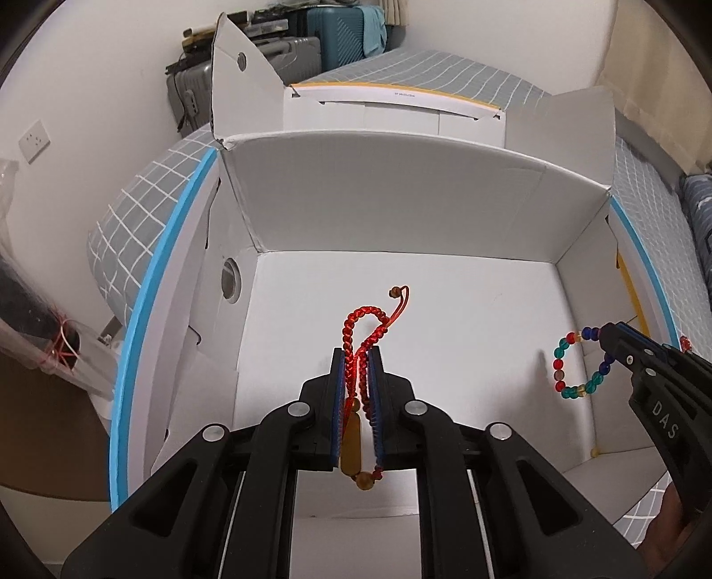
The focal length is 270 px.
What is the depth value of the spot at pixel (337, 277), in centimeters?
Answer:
23.3 centimeters
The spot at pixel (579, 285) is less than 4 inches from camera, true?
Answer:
No
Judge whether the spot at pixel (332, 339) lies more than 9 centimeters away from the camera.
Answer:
Yes
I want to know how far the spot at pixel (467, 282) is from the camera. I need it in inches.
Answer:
9.3 inches
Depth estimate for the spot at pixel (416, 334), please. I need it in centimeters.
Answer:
21.0 centimeters
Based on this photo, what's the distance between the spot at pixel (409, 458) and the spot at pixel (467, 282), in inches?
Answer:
7.9 inches
